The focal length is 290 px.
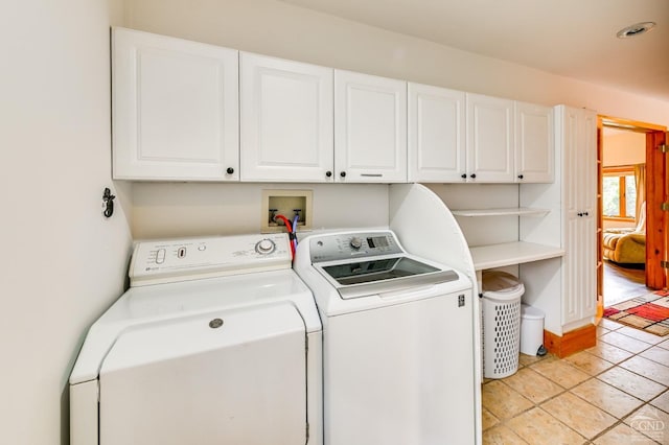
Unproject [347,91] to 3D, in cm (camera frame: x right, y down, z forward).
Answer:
(7, -72, 161)

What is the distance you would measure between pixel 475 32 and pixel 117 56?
2.20m

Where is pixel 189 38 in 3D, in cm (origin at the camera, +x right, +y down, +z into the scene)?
(-78, -99, 157)

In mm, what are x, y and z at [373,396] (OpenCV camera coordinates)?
(155, 689, 1157)

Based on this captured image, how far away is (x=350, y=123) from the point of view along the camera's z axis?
1618mm

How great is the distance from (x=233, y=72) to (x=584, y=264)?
2998 millimetres

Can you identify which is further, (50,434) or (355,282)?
(355,282)

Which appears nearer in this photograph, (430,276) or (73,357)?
(73,357)

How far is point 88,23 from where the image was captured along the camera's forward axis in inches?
39.8

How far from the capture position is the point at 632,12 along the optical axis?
1824 millimetres

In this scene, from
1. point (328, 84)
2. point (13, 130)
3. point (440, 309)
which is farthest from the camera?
point (328, 84)

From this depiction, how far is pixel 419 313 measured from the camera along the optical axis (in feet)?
4.10

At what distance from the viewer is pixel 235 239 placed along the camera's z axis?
156 centimetres

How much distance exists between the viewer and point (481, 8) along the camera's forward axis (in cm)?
181

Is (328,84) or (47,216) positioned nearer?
(47,216)

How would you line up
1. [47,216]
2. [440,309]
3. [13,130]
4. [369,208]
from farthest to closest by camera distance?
[369,208], [440,309], [47,216], [13,130]

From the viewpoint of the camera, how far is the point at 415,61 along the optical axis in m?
2.17

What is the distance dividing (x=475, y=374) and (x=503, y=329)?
3.02ft

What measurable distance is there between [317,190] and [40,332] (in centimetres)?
139

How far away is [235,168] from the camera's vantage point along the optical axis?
1393 millimetres

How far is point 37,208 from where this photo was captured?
73 centimetres

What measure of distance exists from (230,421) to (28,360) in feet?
1.84

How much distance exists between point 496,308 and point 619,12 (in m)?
2.05
